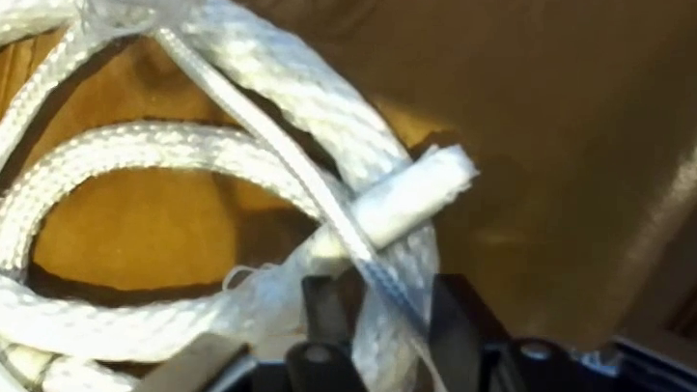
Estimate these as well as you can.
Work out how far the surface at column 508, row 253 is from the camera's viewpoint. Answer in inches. 8.1 in.
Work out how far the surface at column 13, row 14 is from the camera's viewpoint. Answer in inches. 7.9 in.
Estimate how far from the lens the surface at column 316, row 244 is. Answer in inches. 7.4 in.
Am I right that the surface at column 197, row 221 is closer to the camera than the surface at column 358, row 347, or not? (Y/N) N.
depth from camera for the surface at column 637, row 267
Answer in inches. 8.0 in.
